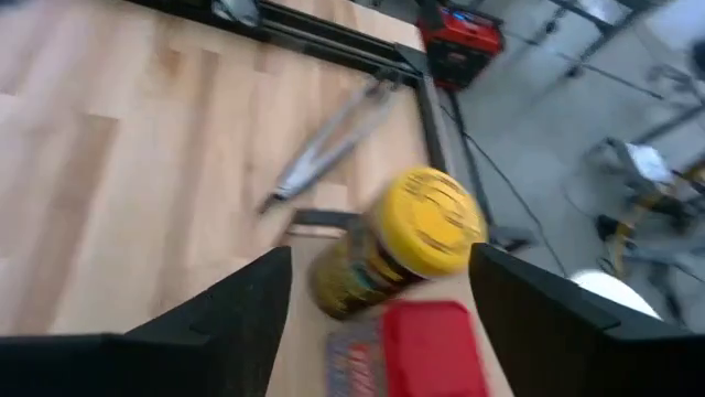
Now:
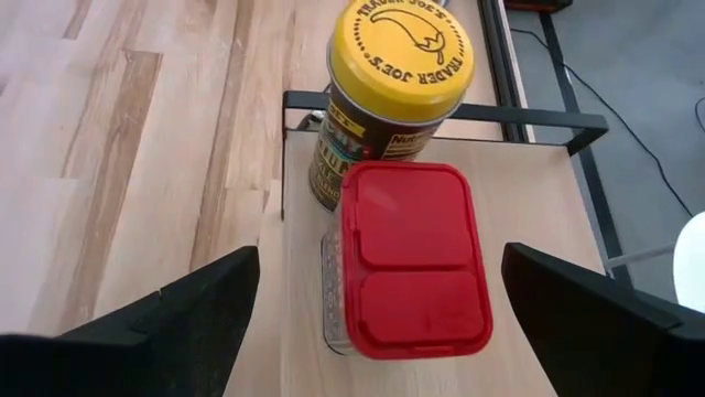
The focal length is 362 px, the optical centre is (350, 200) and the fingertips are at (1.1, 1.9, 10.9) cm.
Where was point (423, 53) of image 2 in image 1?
[452, 226]
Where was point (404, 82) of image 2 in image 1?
[442, 251]
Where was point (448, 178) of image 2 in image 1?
[458, 313]
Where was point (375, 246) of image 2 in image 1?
[415, 382]
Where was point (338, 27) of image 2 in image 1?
[388, 200]
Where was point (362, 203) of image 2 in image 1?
[402, 344]
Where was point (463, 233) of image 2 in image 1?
[472, 361]
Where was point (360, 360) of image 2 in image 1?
out of view
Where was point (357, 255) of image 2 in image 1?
[402, 390]
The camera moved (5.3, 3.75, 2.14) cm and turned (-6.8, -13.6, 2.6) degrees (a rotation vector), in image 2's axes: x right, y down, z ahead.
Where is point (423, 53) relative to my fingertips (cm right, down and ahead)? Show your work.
Match in image 1: (452, 226)
Lens distortion: small
Without the rotation = (452, 226) rotated by (6.8, 13.6, -2.6) degrees = (554, 176)
Shift in x = 554 − 423 = 131 px
Pixels from centre = 554 − 350 = 204 px
Depth = (focal length × move right − pixels from centre × move ahead) / shift = (362 × 5.3 − 204 × 2.14) / 131 = (1918.6 − 436.56) / 131 = 1482.04 / 131 = 11.3 cm
Right of the camera = (x − centre x) × depth / focal length = (423 − 350) × 11.3 / 362 = 2.3 cm
Down from the camera = (y − centre y) × depth / focal length = (53 − 200) × 11.3 / 362 = -4.6 cm
From the fingertips = (right, down, depth) − fingertips = (2.3, -4.6, 11.3) − (1.1, 1.9, 10.9) = (1.2, -6.5, 0.4) cm
Between the fingers? no
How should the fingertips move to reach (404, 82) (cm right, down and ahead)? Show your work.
Match in image 1: (442, 251)
Lens distortion: small
Without the rotation = (442, 251) rotated by (6.8, 13.6, -2.6) degrees = (541, 204)
Shift in x = 541 − 404 = 137 px
Pixels from centre = 541 − 350 = 191 px
Depth = (focal length × move right − pixels from centre × move ahead) / shift = (362 × 5.3 − 191 × 2.14) / 137 = (1918.6 − 408.74) / 137 = 1509.86 / 137 = 11.0 cm
Right of the camera = (x − centre x) × depth / focal length = (404 − 350) × 11.0 / 362 = 1.6 cm
Down from the camera = (y − centre y) × depth / focal length = (82 − 200) × 11.0 / 362 = -3.6 cm
From the fingertips = (right, down, depth) − fingertips = (1.6, -3.6, 11.0) − (1.1, 1.9, 10.9) = (0.5, -5.5, 0.1) cm
Between the fingers? no
